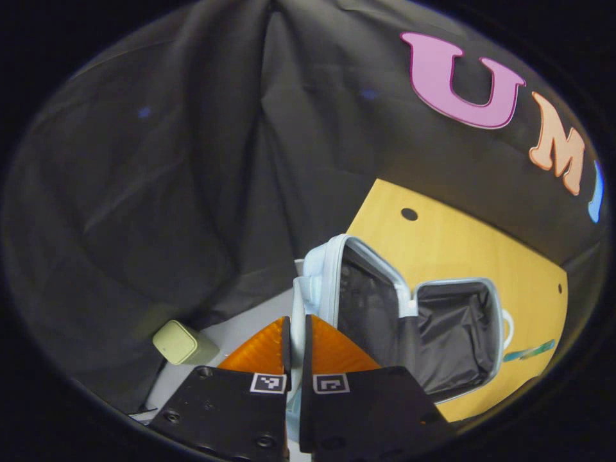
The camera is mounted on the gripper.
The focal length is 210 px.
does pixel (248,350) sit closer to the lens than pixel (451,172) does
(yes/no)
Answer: Yes.
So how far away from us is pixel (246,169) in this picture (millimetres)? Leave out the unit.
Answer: 629
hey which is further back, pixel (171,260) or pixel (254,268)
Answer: pixel (254,268)
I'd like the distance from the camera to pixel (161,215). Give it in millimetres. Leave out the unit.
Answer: 410
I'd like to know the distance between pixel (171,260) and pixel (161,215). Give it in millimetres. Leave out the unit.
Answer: 165
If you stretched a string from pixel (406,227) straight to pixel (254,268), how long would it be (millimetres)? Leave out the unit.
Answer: 651
